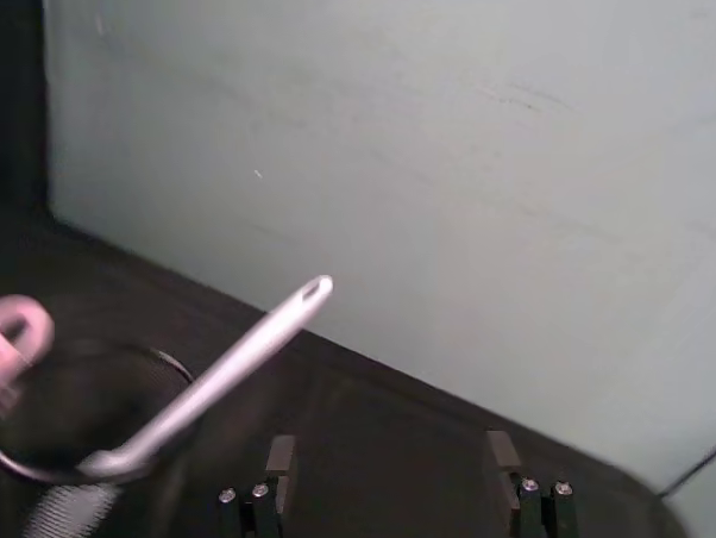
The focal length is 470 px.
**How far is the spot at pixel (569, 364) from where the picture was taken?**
That's 74.4 centimeters.

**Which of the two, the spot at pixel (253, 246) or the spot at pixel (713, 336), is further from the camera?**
The spot at pixel (253, 246).

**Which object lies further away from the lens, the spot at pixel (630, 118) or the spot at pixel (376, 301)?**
The spot at pixel (376, 301) lies farther out.

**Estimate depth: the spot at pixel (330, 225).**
That's 77.8 centimeters.

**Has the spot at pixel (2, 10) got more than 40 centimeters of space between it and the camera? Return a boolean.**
True

